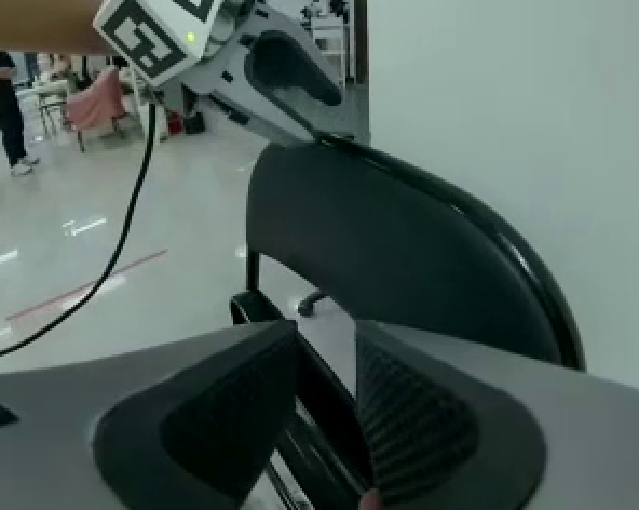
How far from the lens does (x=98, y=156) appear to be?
2.983 meters

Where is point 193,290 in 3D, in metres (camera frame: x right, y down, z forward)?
(-0.584, 0.181, 1.510)

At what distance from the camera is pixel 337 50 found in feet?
11.203

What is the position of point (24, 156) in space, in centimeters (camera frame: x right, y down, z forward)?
(-380.2, -100.0, 323.3)

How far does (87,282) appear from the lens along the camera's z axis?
1543 millimetres

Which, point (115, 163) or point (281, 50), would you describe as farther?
point (115, 163)

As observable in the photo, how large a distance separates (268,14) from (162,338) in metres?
1.352

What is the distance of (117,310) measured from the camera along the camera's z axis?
55.45 inches

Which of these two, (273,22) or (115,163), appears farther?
(115,163)

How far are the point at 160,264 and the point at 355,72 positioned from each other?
3213 millimetres

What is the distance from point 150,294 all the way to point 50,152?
3341 mm

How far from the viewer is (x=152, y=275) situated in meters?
1.590

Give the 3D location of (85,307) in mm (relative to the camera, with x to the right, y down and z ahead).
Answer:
(-1098, 303, 1408)

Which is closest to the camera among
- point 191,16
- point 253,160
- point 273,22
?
point 191,16

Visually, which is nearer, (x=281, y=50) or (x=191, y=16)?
(x=191, y=16)

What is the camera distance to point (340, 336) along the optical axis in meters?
1.291

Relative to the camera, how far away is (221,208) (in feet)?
6.761

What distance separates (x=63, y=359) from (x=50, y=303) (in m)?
0.407

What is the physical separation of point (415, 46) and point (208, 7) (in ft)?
0.481

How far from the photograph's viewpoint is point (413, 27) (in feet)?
0.592

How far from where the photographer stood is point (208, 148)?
2.934 meters

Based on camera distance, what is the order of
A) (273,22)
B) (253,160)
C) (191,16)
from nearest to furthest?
(191,16), (273,22), (253,160)

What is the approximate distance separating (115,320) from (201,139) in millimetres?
2378
